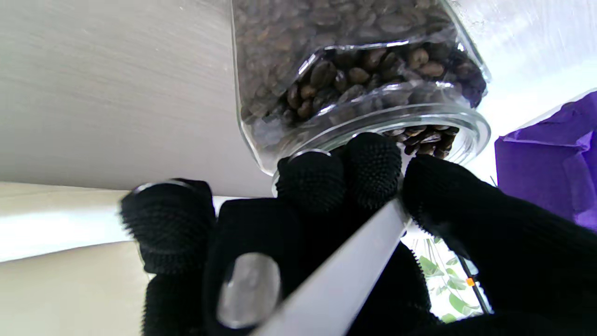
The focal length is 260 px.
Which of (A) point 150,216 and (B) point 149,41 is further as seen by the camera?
(B) point 149,41

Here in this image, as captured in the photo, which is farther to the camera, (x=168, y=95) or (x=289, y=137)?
(x=168, y=95)

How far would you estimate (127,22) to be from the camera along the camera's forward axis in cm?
16.6

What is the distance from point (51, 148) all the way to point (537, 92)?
23.69 inches

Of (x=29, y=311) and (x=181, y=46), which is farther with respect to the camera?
(x=29, y=311)

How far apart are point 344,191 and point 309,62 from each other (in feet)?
0.148

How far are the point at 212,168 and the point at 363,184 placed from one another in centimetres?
30.9

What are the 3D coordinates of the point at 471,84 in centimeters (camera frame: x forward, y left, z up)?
(9.8, -6.5, 3.1)

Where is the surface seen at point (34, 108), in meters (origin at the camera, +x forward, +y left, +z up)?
(0.209, 0.225, 0.047)

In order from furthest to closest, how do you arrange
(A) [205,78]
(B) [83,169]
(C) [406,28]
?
(B) [83,169], (A) [205,78], (C) [406,28]

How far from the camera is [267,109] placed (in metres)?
0.098

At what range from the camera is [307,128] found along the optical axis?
98 millimetres

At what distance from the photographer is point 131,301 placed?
0.292 m

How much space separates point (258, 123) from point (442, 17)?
0.247 feet

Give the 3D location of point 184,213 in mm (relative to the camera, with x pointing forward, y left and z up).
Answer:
(63, 30, -12)

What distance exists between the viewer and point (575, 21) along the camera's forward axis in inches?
9.78

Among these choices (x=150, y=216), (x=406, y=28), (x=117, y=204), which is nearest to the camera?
(x=150, y=216)

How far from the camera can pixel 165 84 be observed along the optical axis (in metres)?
0.215

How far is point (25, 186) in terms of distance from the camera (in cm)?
29.4

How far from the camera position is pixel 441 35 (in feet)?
0.283

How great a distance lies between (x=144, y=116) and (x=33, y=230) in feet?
0.629

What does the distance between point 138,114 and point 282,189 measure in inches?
9.04

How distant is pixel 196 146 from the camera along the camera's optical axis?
0.301 meters
